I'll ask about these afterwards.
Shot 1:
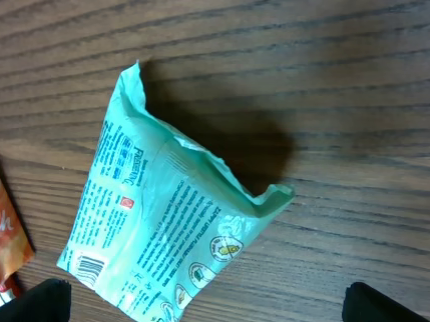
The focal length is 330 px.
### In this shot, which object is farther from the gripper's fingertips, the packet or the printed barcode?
the printed barcode

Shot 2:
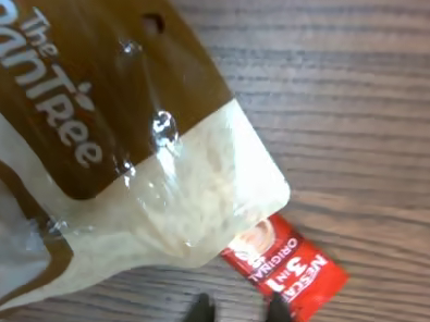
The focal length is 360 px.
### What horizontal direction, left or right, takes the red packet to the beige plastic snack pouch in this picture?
left

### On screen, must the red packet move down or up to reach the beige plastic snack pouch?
up

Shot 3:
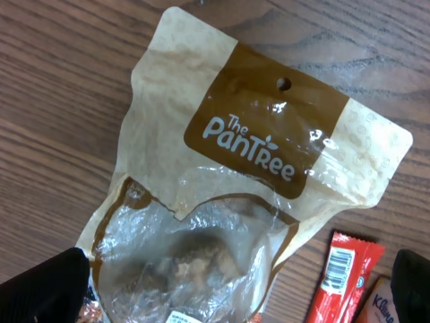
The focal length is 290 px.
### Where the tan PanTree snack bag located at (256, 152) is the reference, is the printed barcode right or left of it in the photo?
right

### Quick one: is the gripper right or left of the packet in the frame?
left

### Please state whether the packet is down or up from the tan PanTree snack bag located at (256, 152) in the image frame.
down

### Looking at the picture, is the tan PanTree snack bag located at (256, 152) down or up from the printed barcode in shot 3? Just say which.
up

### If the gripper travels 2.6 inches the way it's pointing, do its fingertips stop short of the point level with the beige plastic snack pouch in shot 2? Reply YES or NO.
NO

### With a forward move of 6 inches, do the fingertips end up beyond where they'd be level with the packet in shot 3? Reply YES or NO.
YES

